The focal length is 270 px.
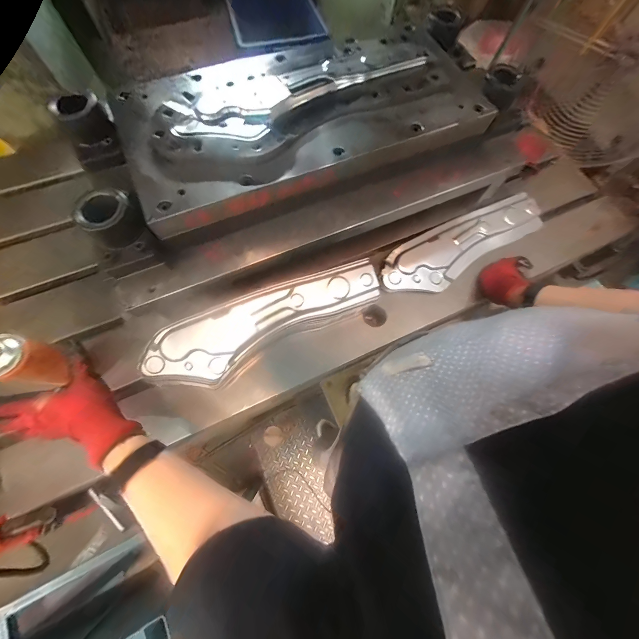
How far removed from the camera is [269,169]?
0.417 metres

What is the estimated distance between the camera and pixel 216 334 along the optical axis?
468 millimetres

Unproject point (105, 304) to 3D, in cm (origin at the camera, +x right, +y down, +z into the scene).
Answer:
(-48.1, -3.4, 61.3)

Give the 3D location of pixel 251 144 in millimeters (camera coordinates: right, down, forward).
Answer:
(-105, -270, 418)

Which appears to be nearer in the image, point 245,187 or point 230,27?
point 245,187

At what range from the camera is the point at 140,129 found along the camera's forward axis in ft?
1.392

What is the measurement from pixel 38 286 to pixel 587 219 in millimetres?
1314

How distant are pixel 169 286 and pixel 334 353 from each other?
1.214ft

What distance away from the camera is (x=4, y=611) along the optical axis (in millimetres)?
748

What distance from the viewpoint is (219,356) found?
47.3cm

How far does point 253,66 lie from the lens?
0.496 meters

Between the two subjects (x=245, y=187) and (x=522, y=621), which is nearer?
(x=522, y=621)

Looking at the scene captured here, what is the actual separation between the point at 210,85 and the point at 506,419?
0.634m

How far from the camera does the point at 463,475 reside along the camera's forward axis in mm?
164

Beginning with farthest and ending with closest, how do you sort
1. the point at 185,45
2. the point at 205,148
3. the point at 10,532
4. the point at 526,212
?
the point at 185,45 → the point at 526,212 → the point at 10,532 → the point at 205,148

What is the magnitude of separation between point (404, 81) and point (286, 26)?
1.104 metres

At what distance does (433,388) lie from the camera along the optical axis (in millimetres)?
230

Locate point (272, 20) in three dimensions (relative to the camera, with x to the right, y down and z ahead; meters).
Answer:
(-0.196, -1.243, 1.130)

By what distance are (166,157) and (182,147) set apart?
28 millimetres

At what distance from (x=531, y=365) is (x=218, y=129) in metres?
0.506

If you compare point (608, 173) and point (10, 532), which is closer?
point (10, 532)

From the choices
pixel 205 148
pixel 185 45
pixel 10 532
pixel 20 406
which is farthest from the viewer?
pixel 185 45

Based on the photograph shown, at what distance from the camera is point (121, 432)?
1.155ft
